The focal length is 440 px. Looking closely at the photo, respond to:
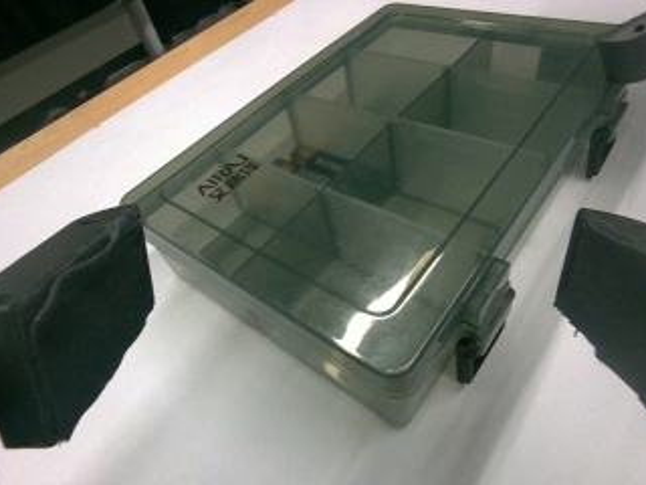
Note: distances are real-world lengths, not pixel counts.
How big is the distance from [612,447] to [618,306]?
0.251 ft

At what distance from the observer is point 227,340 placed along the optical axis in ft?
0.58

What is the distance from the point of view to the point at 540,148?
153mm

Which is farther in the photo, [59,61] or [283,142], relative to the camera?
[59,61]

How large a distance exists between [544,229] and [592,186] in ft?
0.12

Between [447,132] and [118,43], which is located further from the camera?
[118,43]

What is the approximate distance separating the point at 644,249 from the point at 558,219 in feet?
0.41

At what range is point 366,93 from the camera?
24.8 centimetres

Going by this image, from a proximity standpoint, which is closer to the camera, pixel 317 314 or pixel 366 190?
pixel 317 314

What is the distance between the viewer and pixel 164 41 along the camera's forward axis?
6.344 ft

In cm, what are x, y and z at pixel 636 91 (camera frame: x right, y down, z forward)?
(17.4, -8.3, 24.1)

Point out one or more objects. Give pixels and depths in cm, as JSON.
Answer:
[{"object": "latches", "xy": [483, 322], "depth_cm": 12.7}]

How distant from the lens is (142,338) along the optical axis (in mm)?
186

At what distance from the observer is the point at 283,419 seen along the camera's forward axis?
152 millimetres

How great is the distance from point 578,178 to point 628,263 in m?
0.15

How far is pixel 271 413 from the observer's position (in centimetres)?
15.4

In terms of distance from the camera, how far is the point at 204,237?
0.515 ft

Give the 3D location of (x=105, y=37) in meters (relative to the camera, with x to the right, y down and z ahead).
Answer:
(-0.768, -0.725, 1.539)
